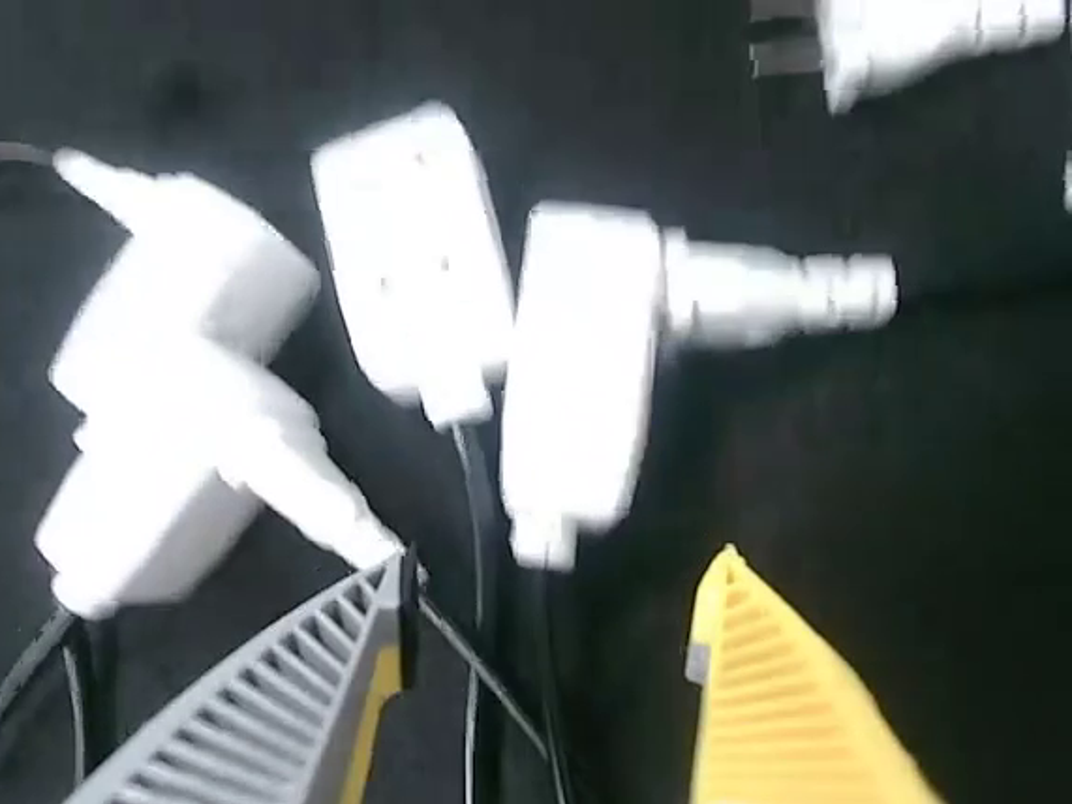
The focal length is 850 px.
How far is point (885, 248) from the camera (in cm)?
14.8
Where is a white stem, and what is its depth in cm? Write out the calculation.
Position in the image: (772, 290)
Endpoints: (661, 286), (896, 296)
Size in pixels = sqrt((896 - 661)^2 + (296 - 286)^2) = 235 px
Real size ≈ 3.8 cm
Depth = focal length * real size / size in pixels = 850 * 3.8 / 235 = 13.7 cm
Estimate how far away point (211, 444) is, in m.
0.147
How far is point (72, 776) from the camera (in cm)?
17.2
